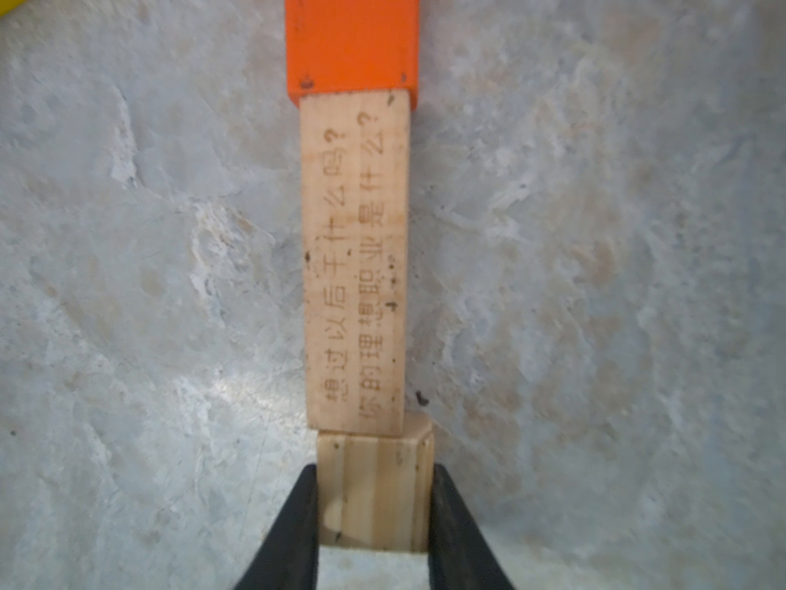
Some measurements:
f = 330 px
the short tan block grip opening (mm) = 29
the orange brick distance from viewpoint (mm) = 72
